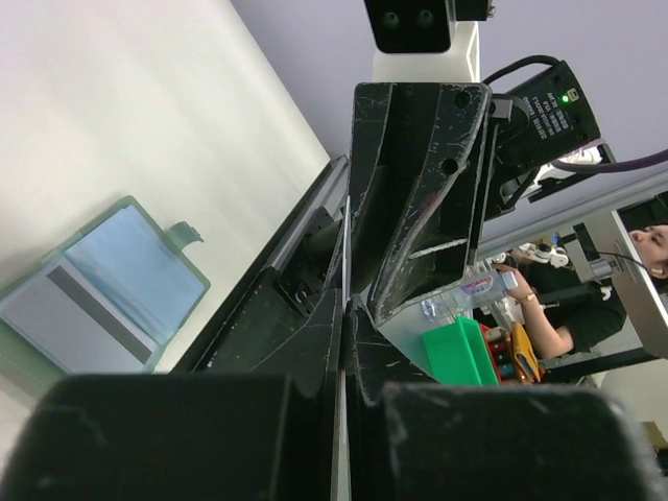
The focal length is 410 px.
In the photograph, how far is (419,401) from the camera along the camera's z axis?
0.033 m

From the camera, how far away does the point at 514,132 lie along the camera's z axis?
0.842 feet

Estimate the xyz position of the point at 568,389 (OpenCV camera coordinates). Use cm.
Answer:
(1.9, 1.1, 3.3)

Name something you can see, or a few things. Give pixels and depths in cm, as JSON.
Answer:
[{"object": "striped card", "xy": [63, 324], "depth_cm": 24.4}, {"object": "green card holder", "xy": [116, 287], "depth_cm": 28.7}]

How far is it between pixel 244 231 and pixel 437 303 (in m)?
0.515

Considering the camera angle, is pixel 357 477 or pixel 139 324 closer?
pixel 357 477

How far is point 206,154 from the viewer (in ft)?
1.445

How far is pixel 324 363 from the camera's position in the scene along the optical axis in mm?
83

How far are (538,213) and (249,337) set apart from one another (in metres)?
0.609

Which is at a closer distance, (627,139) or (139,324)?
(139,324)

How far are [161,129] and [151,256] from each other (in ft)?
0.478

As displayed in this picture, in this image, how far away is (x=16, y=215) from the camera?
0.258 meters

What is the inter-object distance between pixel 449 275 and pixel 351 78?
0.587 meters

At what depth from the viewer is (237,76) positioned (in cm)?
56.3

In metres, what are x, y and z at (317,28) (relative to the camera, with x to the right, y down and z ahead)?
(-0.036, -0.373, 0.678)

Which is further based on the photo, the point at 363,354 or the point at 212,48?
the point at 212,48

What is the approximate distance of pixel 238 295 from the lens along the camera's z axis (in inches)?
15.89

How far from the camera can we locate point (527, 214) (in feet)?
2.512
